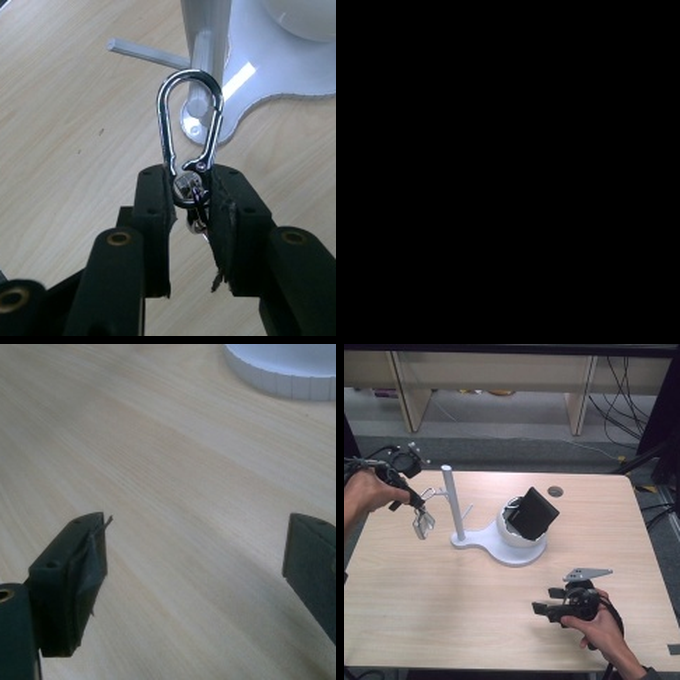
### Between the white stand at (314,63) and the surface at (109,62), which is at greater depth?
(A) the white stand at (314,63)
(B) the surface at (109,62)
B

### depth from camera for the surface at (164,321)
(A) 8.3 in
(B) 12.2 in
B

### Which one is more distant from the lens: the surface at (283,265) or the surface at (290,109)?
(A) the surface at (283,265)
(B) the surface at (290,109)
B

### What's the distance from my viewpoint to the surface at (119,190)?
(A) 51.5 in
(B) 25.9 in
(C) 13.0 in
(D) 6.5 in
C

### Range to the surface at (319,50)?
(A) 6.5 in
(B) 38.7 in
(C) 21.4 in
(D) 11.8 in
D

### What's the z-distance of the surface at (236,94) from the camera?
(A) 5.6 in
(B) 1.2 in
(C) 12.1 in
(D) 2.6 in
C

